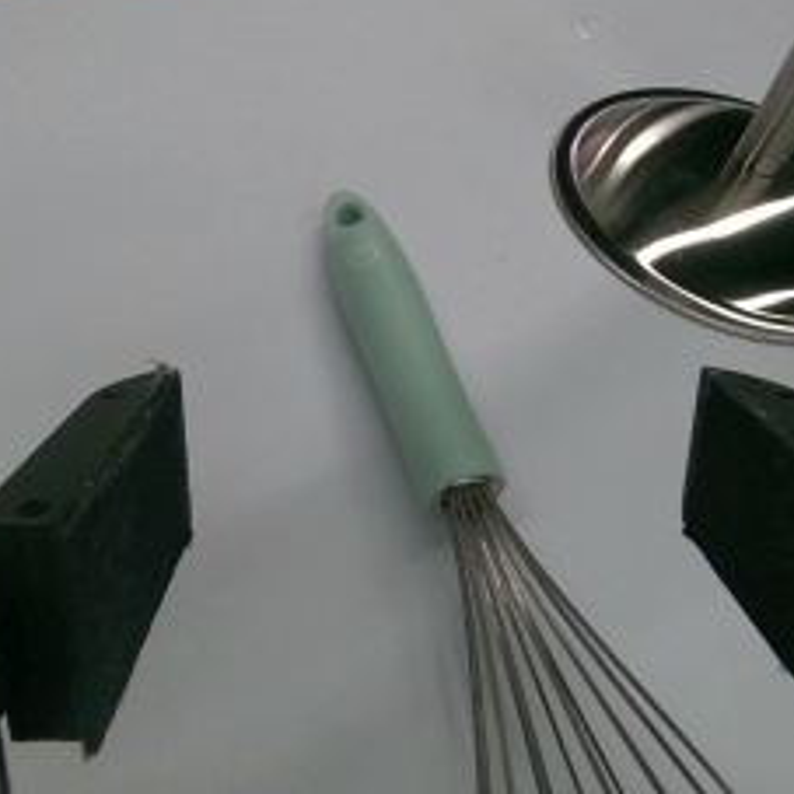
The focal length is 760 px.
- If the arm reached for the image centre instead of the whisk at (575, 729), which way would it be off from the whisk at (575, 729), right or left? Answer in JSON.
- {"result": "left"}
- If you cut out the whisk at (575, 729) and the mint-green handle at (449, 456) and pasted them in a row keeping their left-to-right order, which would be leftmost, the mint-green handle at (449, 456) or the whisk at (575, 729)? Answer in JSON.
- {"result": "the mint-green handle"}
